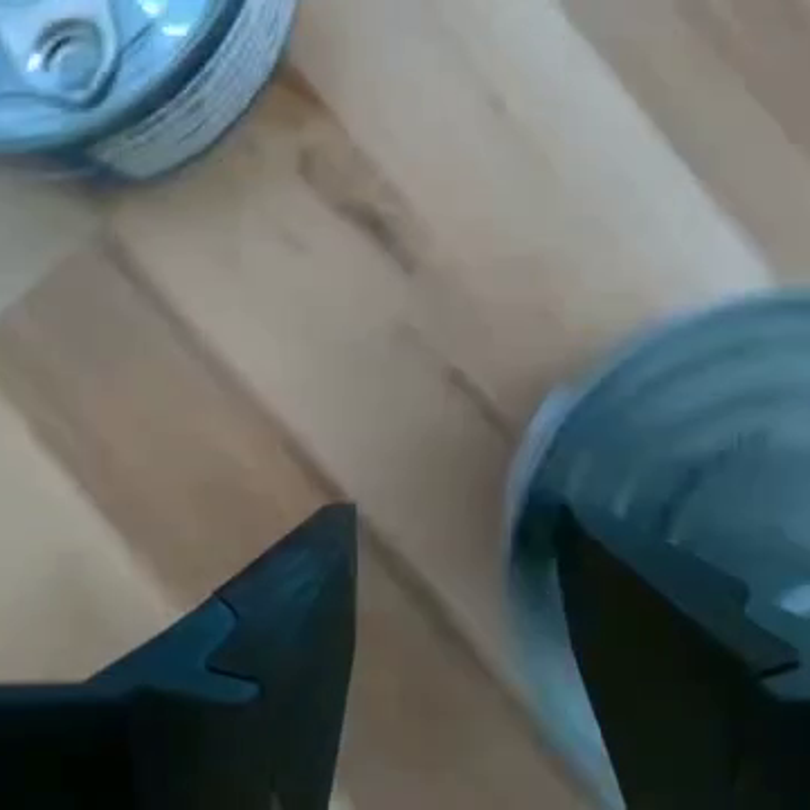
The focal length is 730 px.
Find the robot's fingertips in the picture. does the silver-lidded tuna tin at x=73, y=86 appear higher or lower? higher
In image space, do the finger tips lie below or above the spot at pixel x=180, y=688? above
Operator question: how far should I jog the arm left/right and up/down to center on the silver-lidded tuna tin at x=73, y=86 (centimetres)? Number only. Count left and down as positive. (+6.1, -6.3)
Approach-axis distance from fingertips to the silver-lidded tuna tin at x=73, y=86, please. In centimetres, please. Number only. 2.8
